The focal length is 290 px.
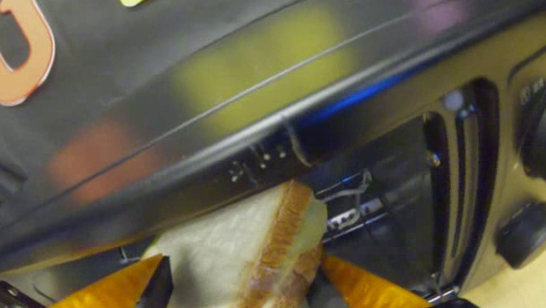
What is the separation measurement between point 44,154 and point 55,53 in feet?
0.919

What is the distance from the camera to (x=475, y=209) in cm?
9.2

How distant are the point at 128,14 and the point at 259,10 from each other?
259 millimetres

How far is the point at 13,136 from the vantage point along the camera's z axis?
1.707 feet

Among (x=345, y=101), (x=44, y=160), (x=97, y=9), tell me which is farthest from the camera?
(x=44, y=160)

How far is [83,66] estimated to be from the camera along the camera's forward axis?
493 mm

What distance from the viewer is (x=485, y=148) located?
0.072 m

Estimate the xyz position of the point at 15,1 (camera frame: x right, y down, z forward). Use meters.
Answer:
(-0.594, -0.425, 0.393)

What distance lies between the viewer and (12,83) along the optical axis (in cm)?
47.0

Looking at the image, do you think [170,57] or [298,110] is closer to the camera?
[298,110]

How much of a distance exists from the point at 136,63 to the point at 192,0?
0.590 feet

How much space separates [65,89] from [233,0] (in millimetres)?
412

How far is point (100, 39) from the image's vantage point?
476 mm

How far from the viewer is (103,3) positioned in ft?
1.466

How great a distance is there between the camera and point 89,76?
50.3cm

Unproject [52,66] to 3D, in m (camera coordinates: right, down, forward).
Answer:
(-0.471, -0.222, 0.478)

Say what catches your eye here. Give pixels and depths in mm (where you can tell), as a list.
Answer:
- sandwich [244,274]
- smaller knob [527,233]
- toaster oven [283,112]: 53 mm

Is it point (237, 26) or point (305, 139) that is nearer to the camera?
point (305, 139)
